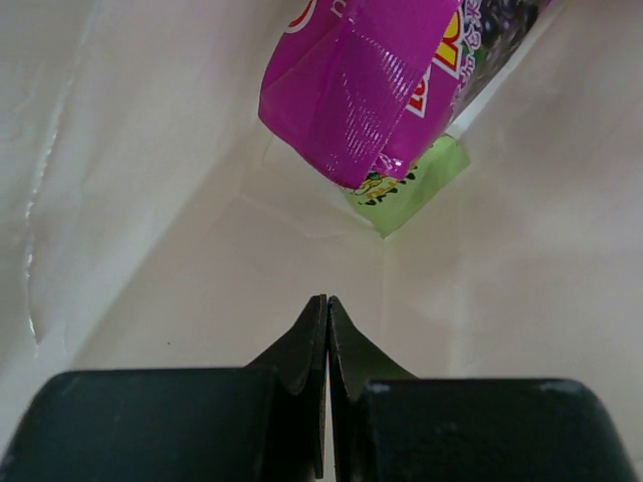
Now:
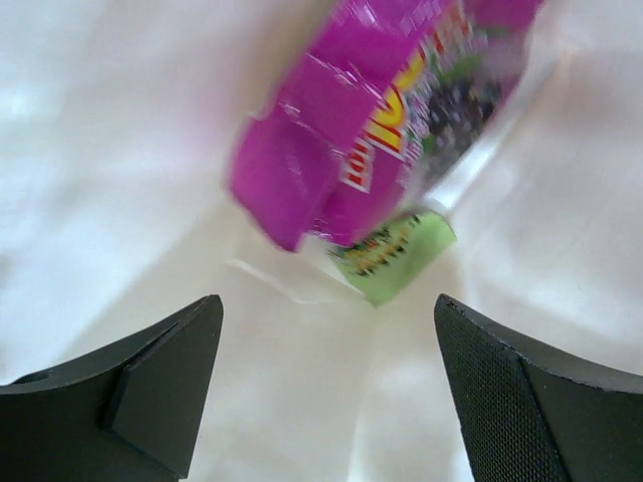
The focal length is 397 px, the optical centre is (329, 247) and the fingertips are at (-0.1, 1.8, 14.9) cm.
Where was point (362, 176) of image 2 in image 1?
[421, 99]
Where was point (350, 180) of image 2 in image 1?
[411, 105]
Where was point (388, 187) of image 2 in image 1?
[441, 111]
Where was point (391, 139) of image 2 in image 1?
[449, 55]
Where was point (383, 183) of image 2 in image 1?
[437, 106]
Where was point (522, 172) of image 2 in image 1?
[550, 79]
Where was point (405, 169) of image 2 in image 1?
[458, 89]
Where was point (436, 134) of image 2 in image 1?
[488, 47]
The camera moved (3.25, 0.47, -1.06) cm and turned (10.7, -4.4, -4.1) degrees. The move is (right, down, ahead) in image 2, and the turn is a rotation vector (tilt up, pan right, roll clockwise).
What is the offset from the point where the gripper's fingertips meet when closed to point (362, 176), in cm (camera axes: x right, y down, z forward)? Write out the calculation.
Match in image 1: (421, 99)
Lens distortion: small
With the camera's turn undone = (421, 99) rotated by (-10.7, 4.4, 4.1) degrees = (456, 184)
Shift in x = 456 - 362 = 94 px
Pixels from centre = 456 - 329 = 127 px
Depth = (focal length * move right - pixels from centre * move ahead) / shift = (397 * 3.25 - 127 * (-1.06)) / 94 = (1290.25 - (-134.62)) / 94 = 1424.87 / 94 = 15.2 cm
Right of the camera = (x - centre x) * depth / focal length = (362 - 329) * 15.2 / 397 = 1.3 cm
Down from the camera = (y - centre y) * depth / focal length = (176 - 247) * 15.2 / 397 = -2.7 cm
Offset = (right, down, depth) - fingertips = (1.3, -2.7, 15.2) - (-0.1, 1.8, 14.9) = (1.4, -4.5, 0.3) cm
Between the fingers? no
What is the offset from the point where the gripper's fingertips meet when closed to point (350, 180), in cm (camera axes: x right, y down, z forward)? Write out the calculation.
Match in image 1: (411, 105)
Lens distortion: small
With the camera's turn undone = (411, 105) rotated by (-10.7, 4.4, 4.1) degrees = (446, 189)
Shift in x = 446 - 350 = 96 px
Pixels from centre = 446 - 329 = 117 px
Depth = (focal length * move right - pixels from centre * move ahead) / shift = (397 * 3.25 - 117 * (-1.06)) / 96 = (1290.25 - (-124.02)) / 96 = 1414.27 / 96 = 14.7 cm
Right of the camera = (x - centre x) * depth / focal length = (350 - 329) * 14.7 / 397 = 0.8 cm
Down from the camera = (y - centre y) * depth / focal length = (180 - 247) * 14.7 / 397 = -2.5 cm
Offset = (right, down, depth) - fingertips = (0.8, -2.5, 14.7) - (-0.1, 1.8, 14.9) = (0.9, -4.3, -0.2) cm
Between the fingers? no
